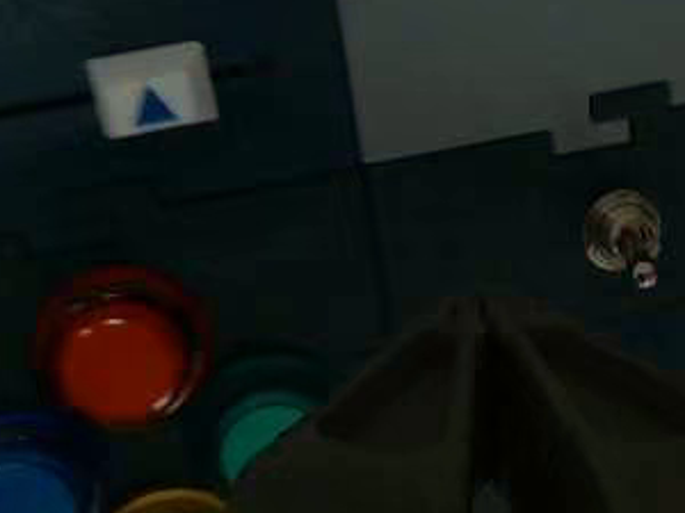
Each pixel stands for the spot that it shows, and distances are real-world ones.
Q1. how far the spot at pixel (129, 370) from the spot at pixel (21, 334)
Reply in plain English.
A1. The distance is about 2.2 cm.

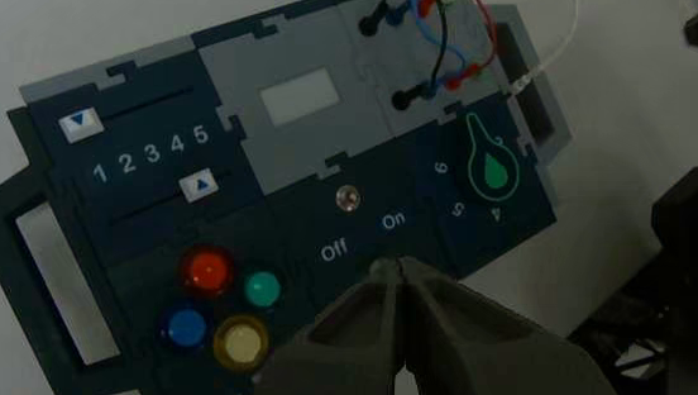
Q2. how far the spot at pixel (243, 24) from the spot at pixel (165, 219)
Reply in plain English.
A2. The distance is about 13.2 cm.

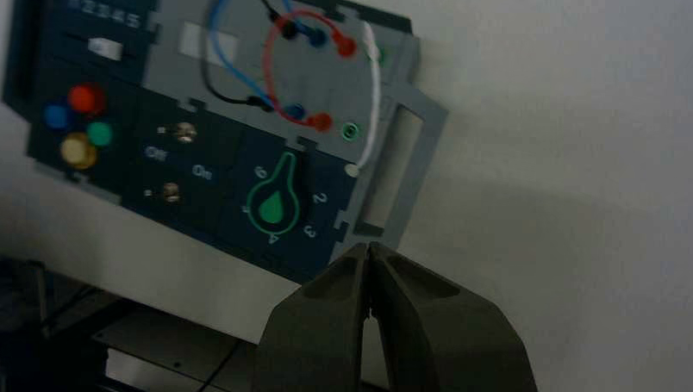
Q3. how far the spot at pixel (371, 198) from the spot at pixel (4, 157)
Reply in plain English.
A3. The distance is about 46.0 cm.

